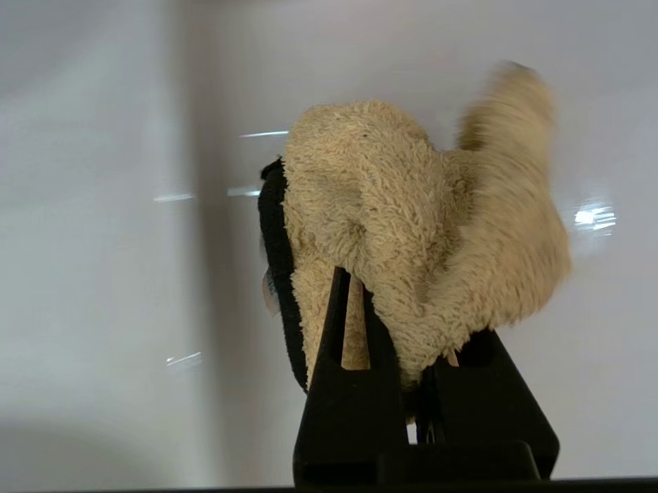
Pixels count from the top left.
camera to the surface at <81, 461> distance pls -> 12.8 in.
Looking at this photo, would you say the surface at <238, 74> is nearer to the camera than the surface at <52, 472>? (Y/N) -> Y.
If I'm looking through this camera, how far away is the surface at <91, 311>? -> 12.8 in.
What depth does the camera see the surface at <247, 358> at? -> 10.8 in.
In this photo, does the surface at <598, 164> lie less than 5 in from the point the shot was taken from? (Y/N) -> N.
